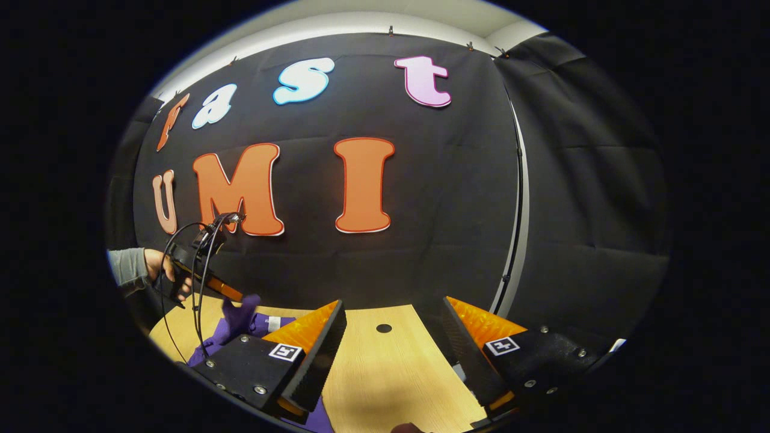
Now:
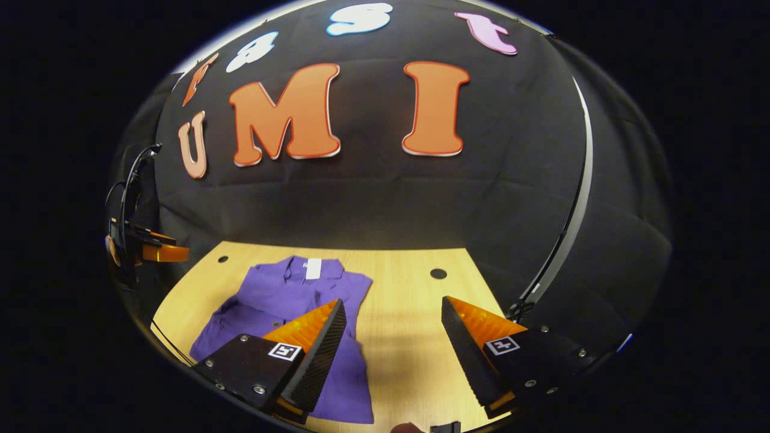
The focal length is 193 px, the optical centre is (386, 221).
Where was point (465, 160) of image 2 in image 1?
[396, 231]
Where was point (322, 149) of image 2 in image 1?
[270, 229]
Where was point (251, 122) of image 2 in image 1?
[211, 195]
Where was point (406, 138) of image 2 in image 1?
[338, 219]
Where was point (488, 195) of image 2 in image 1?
[422, 258]
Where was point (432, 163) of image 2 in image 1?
[365, 239]
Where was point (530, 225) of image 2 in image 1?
[473, 276]
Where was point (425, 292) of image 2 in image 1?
[372, 344]
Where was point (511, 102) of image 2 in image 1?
[437, 168]
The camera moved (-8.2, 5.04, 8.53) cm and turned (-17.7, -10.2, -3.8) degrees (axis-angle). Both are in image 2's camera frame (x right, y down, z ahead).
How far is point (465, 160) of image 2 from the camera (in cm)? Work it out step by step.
In image 1: (396, 231)
Lens distortion: too large to triangulate
Depth ≈ 46.6 cm
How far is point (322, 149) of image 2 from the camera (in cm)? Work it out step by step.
In image 1: (270, 229)
Lens distortion: too large to triangulate
Depth ≈ 43.5 cm
